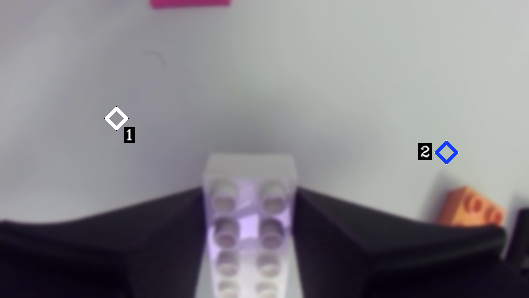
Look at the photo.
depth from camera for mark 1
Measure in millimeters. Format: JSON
{"estimate_mm": 177}
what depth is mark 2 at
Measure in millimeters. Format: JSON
{"estimate_mm": 145}
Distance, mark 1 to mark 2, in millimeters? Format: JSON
{"estimate_mm": 205}
